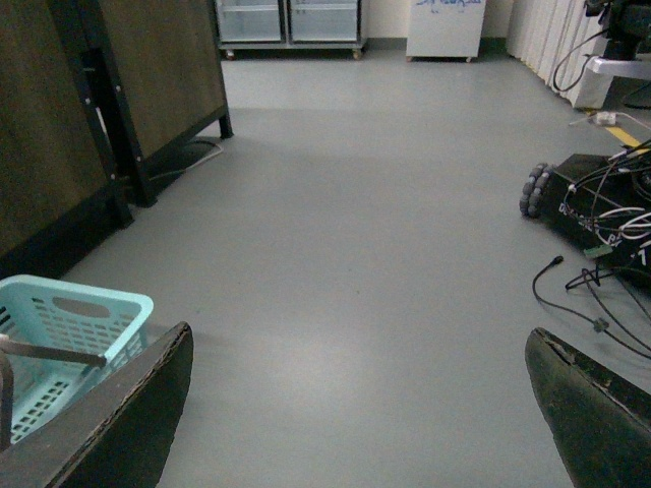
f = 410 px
**Which is closer: the spot at (131, 409), the spot at (545, 292)? Reply in plain English.**
It's the spot at (131, 409).

**Which one is less deep in the scene, the spot at (530, 198) or the spot at (549, 384)? Reply in plain English.**
The closer one is the spot at (549, 384).

**Which one is more distant from the lens: the spot at (397, 470) or the spot at (542, 318)? Reply in plain English.**
The spot at (542, 318) is deeper.

**what depth is the spot at (288, 380) at
Roughly is fine. Reply in plain English.**
Roughly 71 cm.

